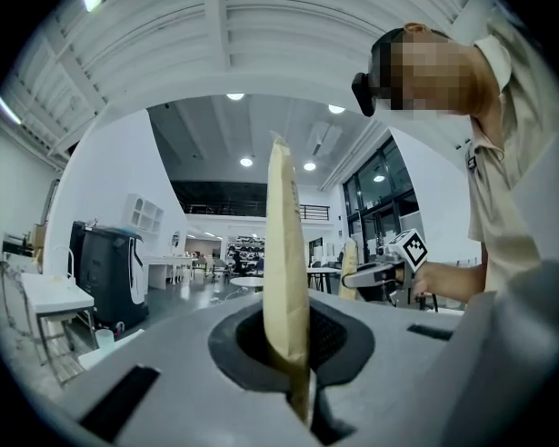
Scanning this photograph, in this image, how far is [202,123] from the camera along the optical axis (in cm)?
488.7

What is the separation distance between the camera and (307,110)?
421.7cm

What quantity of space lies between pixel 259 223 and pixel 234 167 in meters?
3.525

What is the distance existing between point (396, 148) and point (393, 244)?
17.214ft

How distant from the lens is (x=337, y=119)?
169.25 inches

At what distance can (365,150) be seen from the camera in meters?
4.069

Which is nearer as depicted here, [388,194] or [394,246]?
[394,246]

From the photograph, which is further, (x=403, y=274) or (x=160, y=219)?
(x=160, y=219)

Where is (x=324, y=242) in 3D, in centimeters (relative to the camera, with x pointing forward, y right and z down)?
(777.3, 266.2, 110.4)

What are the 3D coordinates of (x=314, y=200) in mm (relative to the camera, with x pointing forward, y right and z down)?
(7493, 1938, -1304)

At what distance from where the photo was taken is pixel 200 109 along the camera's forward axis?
4.230 meters

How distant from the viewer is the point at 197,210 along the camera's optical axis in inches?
281.88

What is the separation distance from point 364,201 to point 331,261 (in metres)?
3.277

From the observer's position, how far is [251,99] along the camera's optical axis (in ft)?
12.982

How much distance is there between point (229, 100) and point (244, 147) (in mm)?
2558

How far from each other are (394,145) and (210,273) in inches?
334.03

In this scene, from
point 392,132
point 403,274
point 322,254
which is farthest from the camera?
point 322,254

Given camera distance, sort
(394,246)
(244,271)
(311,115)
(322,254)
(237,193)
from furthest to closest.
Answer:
(237,193), (322,254), (244,271), (311,115), (394,246)

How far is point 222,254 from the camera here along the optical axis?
19.934 feet

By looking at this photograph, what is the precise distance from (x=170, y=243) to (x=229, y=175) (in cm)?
488.3

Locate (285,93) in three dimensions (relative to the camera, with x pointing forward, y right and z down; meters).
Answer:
(0.985, 0.052, -1.220)

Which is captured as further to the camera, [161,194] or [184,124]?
[184,124]

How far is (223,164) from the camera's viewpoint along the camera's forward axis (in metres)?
7.086
